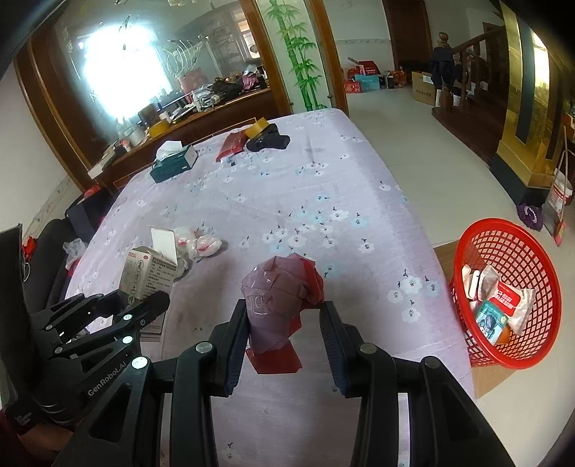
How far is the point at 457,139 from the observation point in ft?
5.131

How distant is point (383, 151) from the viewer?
1.672 meters

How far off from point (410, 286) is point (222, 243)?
11.21 inches

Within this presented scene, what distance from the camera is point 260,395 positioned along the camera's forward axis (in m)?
0.196

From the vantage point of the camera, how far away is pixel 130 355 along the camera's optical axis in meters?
0.090

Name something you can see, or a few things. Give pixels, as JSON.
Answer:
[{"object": "red mesh basket", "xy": [539, 259]}]

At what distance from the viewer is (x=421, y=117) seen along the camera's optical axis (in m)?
1.971

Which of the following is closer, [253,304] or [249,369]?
[253,304]

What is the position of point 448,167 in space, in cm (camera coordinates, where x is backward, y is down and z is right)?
(-135.9, -66.8, 136.6)

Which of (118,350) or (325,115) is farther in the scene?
(325,115)

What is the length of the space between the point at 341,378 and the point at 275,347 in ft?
0.154

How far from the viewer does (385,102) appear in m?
2.438

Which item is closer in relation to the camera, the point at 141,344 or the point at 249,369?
the point at 249,369

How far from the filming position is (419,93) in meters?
2.181

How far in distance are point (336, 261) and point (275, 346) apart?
0.612 feet

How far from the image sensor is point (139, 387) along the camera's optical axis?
1.93 inches

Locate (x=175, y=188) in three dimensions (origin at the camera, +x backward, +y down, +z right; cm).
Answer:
(-54.6, -16.7, -30.1)

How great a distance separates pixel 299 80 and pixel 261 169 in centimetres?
70.1
